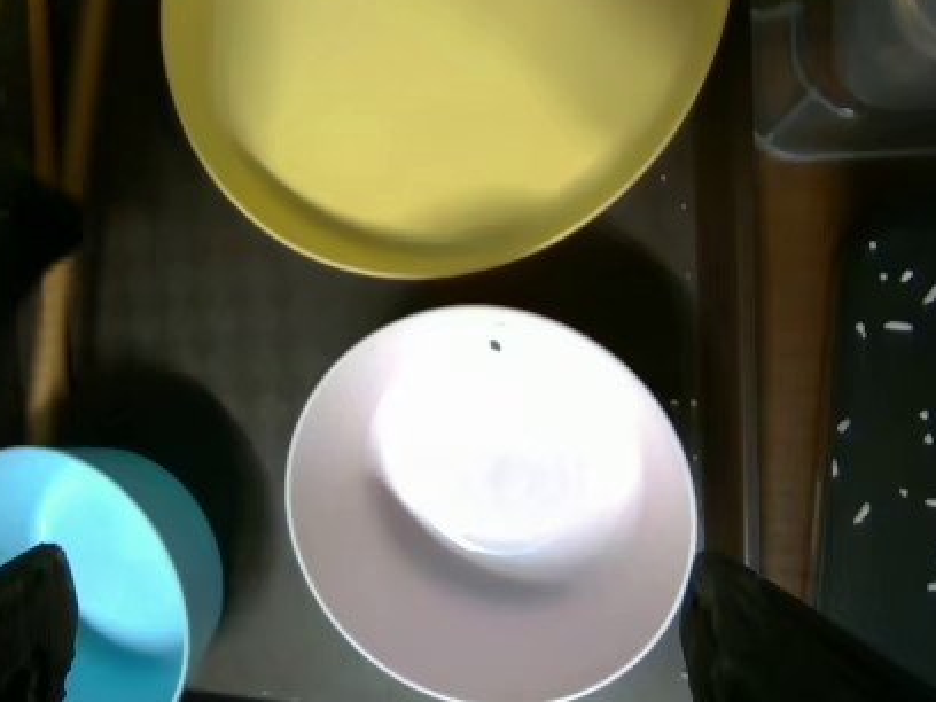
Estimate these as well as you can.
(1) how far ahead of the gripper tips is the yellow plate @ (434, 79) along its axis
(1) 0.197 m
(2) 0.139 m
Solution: (1)
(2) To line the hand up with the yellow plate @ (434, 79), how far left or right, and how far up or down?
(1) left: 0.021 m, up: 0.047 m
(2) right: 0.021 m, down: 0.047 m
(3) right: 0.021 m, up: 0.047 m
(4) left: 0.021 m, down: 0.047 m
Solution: (3)
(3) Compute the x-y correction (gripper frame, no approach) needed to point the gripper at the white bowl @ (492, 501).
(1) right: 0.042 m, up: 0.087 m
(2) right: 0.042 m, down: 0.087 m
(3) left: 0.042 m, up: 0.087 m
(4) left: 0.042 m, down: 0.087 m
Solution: (2)
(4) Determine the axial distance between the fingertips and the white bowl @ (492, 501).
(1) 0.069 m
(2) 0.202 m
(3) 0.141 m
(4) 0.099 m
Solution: (3)
